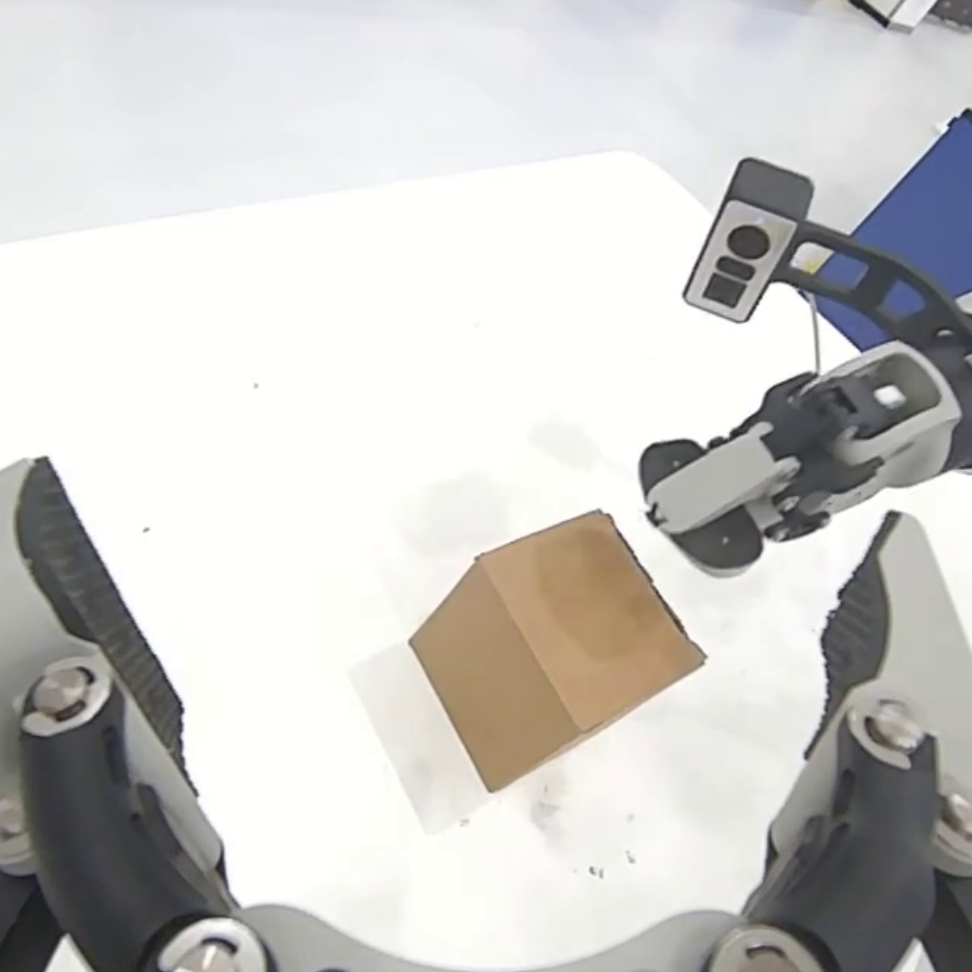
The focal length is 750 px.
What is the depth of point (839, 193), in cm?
339.6
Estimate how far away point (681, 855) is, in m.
0.358
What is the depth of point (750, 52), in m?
4.164
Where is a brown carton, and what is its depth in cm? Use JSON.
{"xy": [554, 633], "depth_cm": 30.2}
